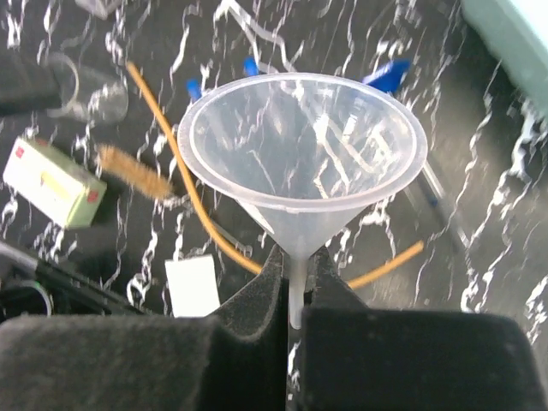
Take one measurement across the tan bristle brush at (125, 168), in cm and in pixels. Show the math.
Physical size ≈ 9.3 cm
Endpoints: (98, 152), (169, 194)
Size in pixels = √((169 − 98)² + (194 − 152)²) = 82 px
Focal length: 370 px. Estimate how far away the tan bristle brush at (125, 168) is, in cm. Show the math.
Distance from the camera = focal length × physical size / size in pixels = 370 × 9.3 / 82 = 42.0 cm
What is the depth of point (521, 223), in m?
0.32
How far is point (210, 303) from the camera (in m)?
0.39
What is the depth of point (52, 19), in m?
0.45
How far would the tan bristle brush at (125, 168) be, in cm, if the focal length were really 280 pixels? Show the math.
Distance from the camera = focal length × physical size / size in pixels = 280 × 9.3 / 82 = 31.8 cm
